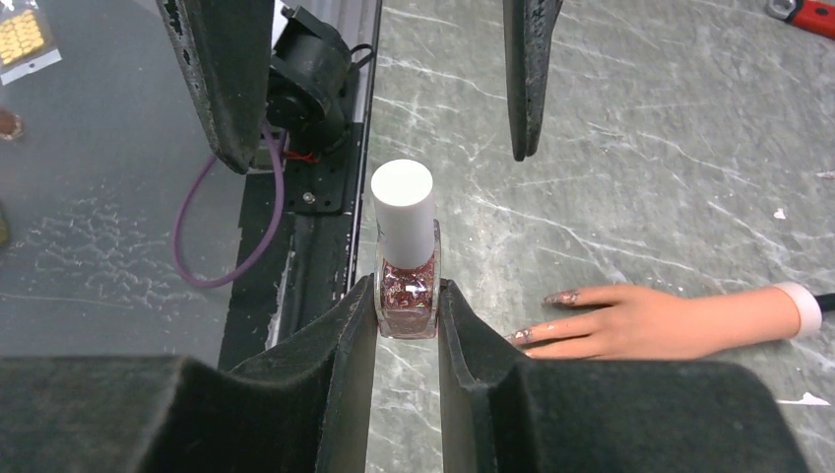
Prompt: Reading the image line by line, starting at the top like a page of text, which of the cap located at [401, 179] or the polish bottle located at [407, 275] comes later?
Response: The polish bottle.

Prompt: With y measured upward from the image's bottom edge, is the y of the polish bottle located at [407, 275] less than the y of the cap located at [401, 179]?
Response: Yes.

